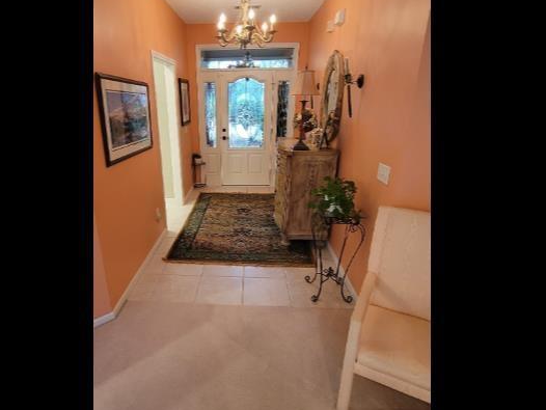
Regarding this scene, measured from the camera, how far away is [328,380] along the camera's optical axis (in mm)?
1601

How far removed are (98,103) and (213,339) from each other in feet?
5.49

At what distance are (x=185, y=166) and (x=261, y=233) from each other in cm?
175

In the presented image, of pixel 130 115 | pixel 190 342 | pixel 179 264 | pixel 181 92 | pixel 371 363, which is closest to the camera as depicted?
pixel 371 363

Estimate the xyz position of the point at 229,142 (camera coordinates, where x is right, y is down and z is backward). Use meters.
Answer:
(-0.73, -1.06, -4.69)

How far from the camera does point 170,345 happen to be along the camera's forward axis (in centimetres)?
176

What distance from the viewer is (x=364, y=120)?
6.70 feet

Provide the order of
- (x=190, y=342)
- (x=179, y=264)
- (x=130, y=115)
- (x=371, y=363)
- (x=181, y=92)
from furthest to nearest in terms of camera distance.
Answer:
(x=181, y=92) → (x=179, y=264) → (x=130, y=115) → (x=190, y=342) → (x=371, y=363)

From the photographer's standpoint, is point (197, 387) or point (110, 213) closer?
point (197, 387)

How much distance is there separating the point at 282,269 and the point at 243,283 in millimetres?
420

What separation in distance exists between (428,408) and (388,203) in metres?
1.06

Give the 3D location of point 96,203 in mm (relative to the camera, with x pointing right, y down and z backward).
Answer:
(-1131, -8, -1755)

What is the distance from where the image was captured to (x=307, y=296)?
7.52 ft

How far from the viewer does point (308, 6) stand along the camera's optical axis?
11.0 ft

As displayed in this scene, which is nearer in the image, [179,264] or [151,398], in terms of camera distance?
[151,398]

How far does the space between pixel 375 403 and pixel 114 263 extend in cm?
183

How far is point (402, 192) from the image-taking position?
163cm

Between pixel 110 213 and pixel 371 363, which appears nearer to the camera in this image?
pixel 371 363

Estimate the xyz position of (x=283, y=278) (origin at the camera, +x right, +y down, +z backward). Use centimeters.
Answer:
(9, 64, -250)

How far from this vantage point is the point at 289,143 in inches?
112

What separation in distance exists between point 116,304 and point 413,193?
2093mm

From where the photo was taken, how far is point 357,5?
7.14ft

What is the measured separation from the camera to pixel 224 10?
3424mm
